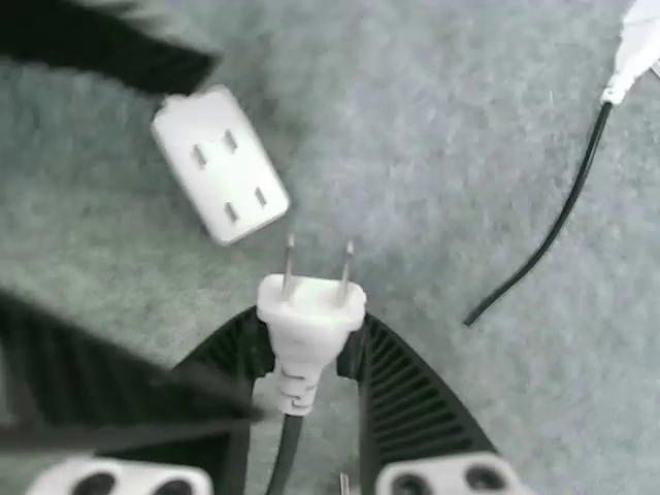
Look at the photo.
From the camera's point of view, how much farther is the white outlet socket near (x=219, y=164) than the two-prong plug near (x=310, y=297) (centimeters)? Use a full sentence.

The front-to-back separation from the two-prong plug near (x=310, y=297) back to the white outlet socket near (x=219, y=164) is 5.4 cm.

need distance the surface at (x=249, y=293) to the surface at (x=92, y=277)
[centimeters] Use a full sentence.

The distance separating the surface at (x=249, y=293) and the surface at (x=92, y=277) is roughly 5.8 cm.

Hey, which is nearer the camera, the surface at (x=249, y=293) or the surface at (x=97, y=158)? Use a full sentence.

In the comparison between the surface at (x=249, y=293) and the surface at (x=97, y=158), the closer to the camera is the surface at (x=97, y=158).

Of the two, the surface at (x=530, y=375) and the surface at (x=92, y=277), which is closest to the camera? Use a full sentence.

Depth-wise, of the surface at (x=530, y=375) and the surface at (x=92, y=277), the nearer is the surface at (x=92, y=277).

